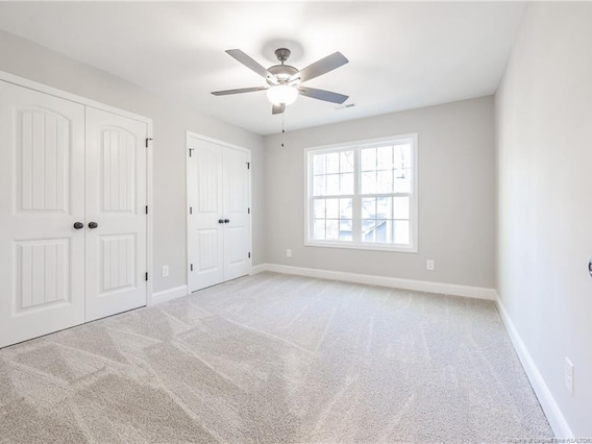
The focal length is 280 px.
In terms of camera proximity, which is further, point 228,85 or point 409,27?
point 228,85

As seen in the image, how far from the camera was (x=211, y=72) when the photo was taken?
9.24 ft

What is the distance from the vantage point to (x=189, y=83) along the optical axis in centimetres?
307

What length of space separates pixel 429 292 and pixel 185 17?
4.01 meters

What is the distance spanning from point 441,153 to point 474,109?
2.00ft

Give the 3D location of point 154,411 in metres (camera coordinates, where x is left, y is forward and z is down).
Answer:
(0.76, 1.49, 1.02)

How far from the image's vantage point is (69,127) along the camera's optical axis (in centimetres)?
252

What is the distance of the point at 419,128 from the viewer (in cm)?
395

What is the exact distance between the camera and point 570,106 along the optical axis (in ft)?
4.30

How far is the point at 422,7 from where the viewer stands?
6.57 ft

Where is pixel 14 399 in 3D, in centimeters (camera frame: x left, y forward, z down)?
(161, 155, 102)

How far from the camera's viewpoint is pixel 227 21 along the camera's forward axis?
208 centimetres

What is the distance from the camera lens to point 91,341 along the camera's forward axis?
228 cm

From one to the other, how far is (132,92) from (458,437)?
12.9 ft

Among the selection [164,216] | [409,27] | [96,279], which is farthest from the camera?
[164,216]

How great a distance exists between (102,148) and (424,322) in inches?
143

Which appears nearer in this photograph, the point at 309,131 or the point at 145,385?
the point at 145,385

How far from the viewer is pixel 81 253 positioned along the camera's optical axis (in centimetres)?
262

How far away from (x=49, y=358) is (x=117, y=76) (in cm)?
267

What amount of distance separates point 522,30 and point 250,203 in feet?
12.6

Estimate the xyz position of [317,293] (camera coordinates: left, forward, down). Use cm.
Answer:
(-27, 380, 95)

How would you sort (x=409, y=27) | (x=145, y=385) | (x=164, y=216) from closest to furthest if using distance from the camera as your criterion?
(x=145, y=385) < (x=409, y=27) < (x=164, y=216)

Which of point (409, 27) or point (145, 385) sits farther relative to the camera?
point (409, 27)
